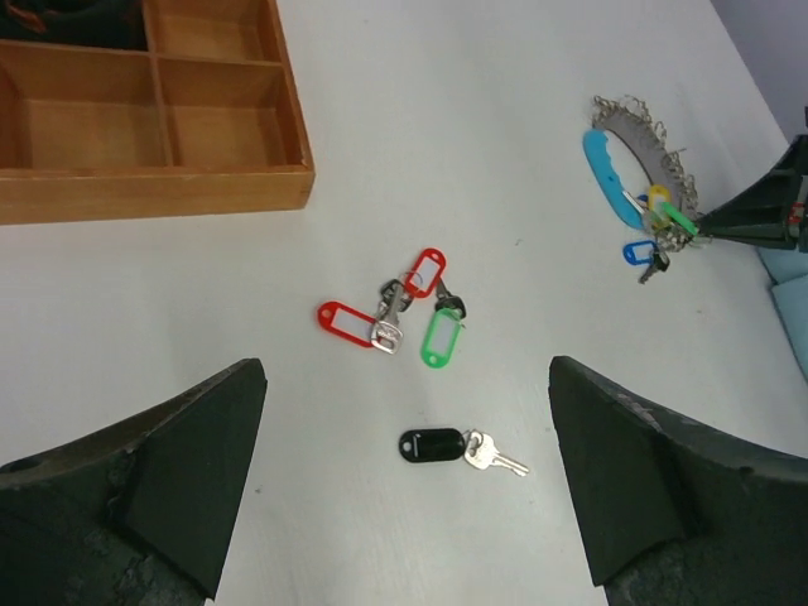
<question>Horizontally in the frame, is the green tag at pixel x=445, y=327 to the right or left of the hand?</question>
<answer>right</answer>
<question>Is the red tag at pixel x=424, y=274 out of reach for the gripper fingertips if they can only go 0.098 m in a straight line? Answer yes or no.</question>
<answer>yes</answer>
